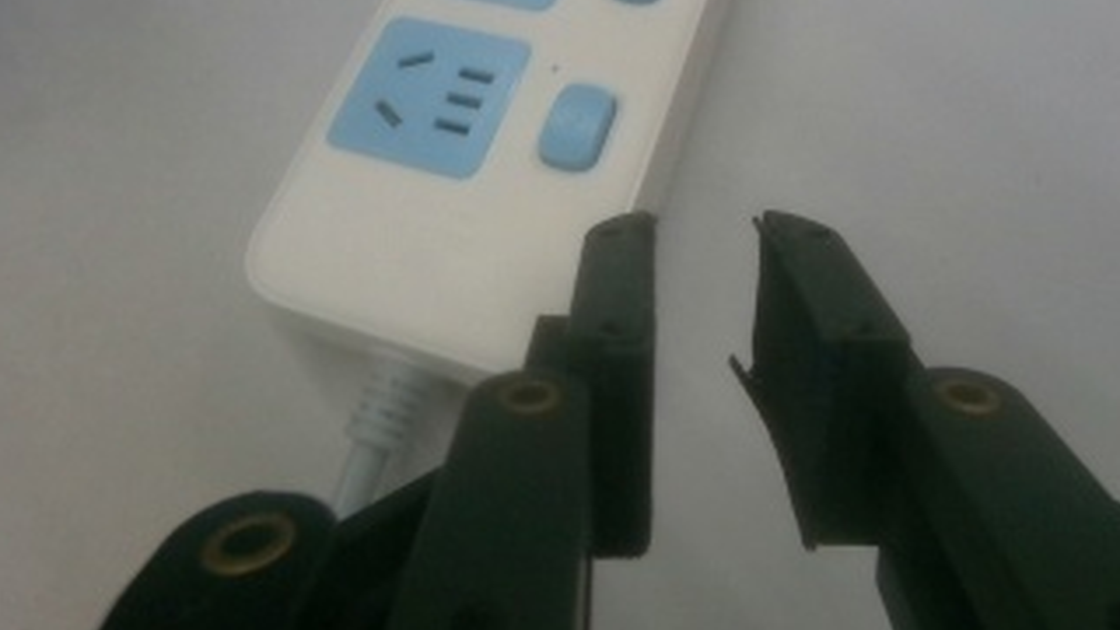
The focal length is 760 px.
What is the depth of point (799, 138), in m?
0.180
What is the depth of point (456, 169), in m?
0.150
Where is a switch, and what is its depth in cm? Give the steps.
Location: (579, 127)
Endpoints: (551, 117), (606, 139)
Span in pixels = √((606 - 551)² + (139 - 117)²) = 59 px
Physical span ≈ 1.2 cm
Distance = focal length × physical span / span in pixels = 760 × 1.2 / 59 = 15.5 cm
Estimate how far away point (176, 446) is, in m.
0.161
